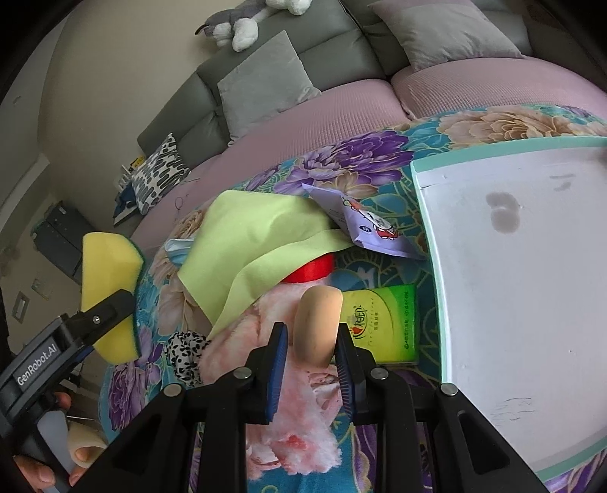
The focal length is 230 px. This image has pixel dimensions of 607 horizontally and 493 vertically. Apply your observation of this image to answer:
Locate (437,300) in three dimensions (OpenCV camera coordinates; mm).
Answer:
(67, 17, 107)

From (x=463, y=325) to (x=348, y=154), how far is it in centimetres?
26.2

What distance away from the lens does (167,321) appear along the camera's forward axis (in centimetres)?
29.8

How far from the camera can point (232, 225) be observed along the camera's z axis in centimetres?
18.1

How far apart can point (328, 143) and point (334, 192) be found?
0.807ft

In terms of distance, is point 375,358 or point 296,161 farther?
point 296,161

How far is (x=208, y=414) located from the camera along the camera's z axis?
5.5cm

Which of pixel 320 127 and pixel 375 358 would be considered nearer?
pixel 375 358

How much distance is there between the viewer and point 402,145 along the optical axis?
24.3cm

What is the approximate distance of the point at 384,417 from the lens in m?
0.056

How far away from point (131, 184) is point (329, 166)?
4.784 feet

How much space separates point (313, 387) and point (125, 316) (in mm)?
129

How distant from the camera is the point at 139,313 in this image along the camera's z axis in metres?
0.369

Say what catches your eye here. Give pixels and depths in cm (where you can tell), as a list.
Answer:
- green tissue pack (383,322): 12.5 cm
- white tray (539,288)
- round tan puff (317,326): 10.5 cm
- leopard-print scrunchie (186,351): 18.1 cm
- lime-green cloth (250,243): 18.7 cm

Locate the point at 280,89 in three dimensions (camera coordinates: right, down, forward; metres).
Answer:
(-0.093, -0.620, 0.634)

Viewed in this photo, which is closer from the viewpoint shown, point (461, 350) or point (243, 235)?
point (461, 350)

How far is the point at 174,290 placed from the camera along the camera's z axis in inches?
12.85

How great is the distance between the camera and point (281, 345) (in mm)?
100
